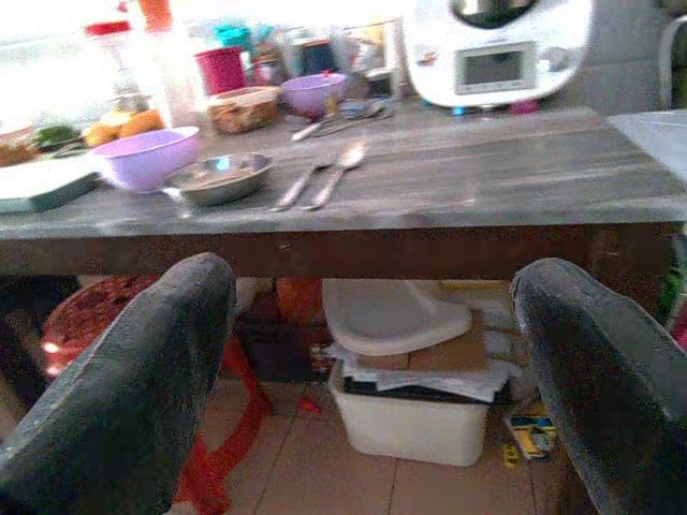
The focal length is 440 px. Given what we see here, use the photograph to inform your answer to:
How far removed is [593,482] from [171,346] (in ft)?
0.243

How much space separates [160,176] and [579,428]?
588 millimetres

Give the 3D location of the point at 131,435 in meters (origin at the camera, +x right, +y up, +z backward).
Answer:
(-0.029, -0.025, -0.059)

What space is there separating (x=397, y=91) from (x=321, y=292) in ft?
1.608

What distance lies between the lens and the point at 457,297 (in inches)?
36.98

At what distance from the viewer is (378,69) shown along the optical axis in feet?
3.206

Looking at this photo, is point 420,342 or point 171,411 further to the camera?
point 420,342

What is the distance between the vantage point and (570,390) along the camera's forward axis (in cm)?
7.8

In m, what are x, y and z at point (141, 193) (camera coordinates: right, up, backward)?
(-0.292, 0.082, -0.630)

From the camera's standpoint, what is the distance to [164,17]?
72.4cm

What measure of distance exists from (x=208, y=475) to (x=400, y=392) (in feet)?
1.407

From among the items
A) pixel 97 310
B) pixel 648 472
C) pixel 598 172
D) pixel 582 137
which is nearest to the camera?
pixel 648 472

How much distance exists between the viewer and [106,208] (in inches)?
23.54

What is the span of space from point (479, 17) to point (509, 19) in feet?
0.161

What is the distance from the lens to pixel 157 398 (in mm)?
65

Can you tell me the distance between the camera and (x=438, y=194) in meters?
0.446

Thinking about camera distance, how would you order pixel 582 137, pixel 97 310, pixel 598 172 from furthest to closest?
1. pixel 97 310
2. pixel 582 137
3. pixel 598 172

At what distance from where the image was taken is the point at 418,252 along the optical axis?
0.442 m

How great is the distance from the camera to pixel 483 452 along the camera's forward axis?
3.190ft

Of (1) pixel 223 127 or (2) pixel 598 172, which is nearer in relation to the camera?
(2) pixel 598 172

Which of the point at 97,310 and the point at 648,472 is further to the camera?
the point at 97,310

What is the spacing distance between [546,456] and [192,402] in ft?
3.204

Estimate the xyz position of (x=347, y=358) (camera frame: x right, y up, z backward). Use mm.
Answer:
(12, -231, -918)
